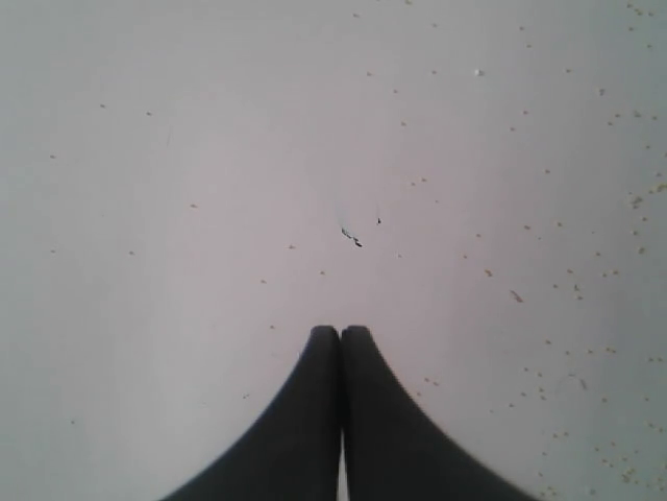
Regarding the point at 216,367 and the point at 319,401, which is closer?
the point at 319,401

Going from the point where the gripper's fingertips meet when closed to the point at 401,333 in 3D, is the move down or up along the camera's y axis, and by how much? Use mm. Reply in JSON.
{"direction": "down", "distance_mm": 23}

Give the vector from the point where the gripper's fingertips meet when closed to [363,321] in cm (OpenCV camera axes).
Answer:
(1.5, 1.8, 14.8)

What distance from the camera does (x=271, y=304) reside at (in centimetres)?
27.1

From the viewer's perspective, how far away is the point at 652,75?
25.5 cm

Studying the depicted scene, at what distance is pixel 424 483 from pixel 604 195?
238 mm

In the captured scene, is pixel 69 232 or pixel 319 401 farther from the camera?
pixel 69 232

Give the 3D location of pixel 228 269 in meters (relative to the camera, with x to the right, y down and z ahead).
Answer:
(-0.055, 0.022, 0.272)

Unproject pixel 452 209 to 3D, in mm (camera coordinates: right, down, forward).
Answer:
(62, -9, 263)

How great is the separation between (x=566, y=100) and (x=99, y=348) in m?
0.27

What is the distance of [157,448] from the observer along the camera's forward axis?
0.910 feet

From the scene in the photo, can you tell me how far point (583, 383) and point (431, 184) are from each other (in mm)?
126

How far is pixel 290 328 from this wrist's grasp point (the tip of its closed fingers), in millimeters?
154

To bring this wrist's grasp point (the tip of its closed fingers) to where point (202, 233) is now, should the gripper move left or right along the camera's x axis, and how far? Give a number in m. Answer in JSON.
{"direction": "left", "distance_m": 0.070}

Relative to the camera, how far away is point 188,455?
0.28 meters

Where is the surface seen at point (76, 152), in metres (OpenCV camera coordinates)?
(-0.136, -0.040, 0.276)

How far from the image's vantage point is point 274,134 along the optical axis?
26.9 cm

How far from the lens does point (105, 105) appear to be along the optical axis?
10.80 inches

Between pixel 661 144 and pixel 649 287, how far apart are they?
2.79 inches

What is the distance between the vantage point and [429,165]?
0.865 feet

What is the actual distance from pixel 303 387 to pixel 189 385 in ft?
0.68

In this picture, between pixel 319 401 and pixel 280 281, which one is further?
pixel 280 281

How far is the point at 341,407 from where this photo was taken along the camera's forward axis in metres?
0.09

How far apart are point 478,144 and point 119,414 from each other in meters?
0.24

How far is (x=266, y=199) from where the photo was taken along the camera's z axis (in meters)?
0.27
